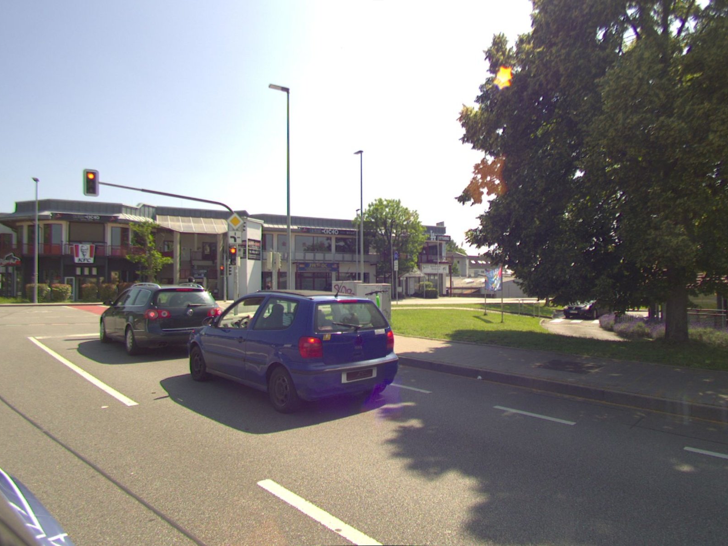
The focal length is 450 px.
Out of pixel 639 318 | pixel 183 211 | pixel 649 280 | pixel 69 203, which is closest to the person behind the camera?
pixel 649 280

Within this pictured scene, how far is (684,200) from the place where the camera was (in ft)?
22.9

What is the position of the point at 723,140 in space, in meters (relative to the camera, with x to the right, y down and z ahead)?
(4.96, -1.78, 6.08)

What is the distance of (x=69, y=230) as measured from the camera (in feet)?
136

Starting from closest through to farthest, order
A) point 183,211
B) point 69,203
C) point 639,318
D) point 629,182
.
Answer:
point 629,182
point 639,318
point 69,203
point 183,211

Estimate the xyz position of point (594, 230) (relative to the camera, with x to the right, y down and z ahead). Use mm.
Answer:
(5403, -970, 10441)

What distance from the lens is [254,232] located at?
150 feet

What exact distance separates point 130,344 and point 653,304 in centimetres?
1224

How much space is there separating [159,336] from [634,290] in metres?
10.3

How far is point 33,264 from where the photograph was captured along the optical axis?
1634 inches

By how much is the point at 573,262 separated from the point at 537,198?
2.81 meters

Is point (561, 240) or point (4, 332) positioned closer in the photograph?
point (561, 240)

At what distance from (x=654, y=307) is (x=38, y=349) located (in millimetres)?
14890

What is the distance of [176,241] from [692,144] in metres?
44.8

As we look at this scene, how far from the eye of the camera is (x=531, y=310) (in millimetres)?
29484

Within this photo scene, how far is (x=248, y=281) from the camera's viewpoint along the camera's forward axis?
4454 cm

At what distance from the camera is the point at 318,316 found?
531 cm

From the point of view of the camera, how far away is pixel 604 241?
10910 mm

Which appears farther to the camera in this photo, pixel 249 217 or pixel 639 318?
pixel 249 217

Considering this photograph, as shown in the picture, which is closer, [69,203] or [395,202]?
[69,203]

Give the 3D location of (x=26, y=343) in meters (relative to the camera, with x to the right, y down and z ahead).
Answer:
(-8.55, 1.75, 11.86)

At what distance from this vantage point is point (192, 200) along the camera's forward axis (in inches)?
819

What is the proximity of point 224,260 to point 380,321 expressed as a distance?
144ft
